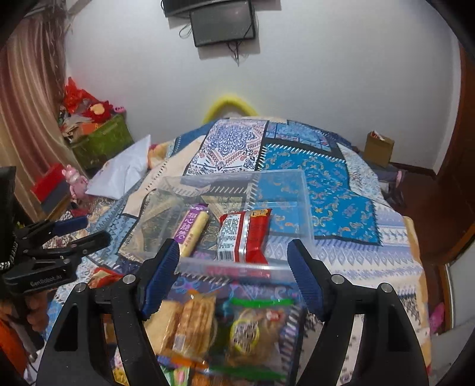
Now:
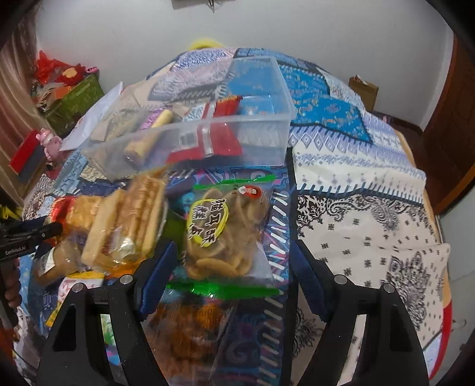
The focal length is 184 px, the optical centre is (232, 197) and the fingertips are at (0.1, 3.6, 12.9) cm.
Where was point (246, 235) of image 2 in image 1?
[268, 342]
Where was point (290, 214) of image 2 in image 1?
[300, 322]
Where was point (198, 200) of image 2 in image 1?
[237, 318]
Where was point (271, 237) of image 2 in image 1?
[284, 337]
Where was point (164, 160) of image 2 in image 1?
[205, 268]
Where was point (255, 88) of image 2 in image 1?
[283, 190]
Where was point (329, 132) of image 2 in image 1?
[342, 243]
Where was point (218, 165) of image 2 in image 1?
[249, 279]
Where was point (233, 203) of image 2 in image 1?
[262, 323]
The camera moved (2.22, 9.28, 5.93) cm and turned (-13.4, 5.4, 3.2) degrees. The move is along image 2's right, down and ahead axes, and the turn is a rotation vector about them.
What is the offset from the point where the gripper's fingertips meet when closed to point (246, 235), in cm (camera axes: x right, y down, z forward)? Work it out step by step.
Match in image 1: (268, 342)
Lens distortion: too large to triangulate
Depth ≈ 13.4 cm
Right of the camera = (x − centre x) × depth / focal length = (246 − 232) × 13.4 / 184 = 1.0 cm
Down from the camera = (y − centre y) × depth / focal length = (235 − 197) × 13.4 / 184 = 2.8 cm
From the fingertips = (right, down, depth) − fingertips = (1.0, 2.8, 13.4) − (0.1, 3.6, 12.9) = (0.9, -0.8, 0.5) cm
Between the fingers? maybe
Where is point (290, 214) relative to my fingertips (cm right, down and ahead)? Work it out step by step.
Match in image 1: (300, 322)
Lens distortion: too large to triangulate
Depth ≈ 16.5 cm
Right of the camera ≈ 5.4 cm
Down from the camera ≈ 1.6 cm
From the fingertips = (right, down, depth) − fingertips = (5.4, 1.6, 16.5) − (0.1, 3.6, 12.9) = (5.3, -2.0, 3.6) cm
Between the fingers? no
